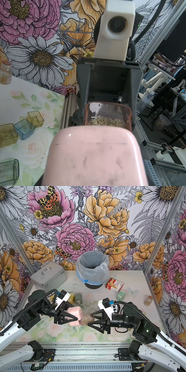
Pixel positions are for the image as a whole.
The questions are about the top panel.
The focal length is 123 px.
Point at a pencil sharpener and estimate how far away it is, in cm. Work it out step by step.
Pixel: (98, 171)
Opposite edges: (44, 169), (144, 169)
Size in the image = 144 - 44 = 100 px
Real size ≈ 4.8 cm
Depth = focal length * real size / size in the image = 123 * 4.8 / 100 = 5.9 cm
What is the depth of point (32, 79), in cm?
73.1
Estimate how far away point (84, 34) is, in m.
0.615
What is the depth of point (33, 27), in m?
0.584
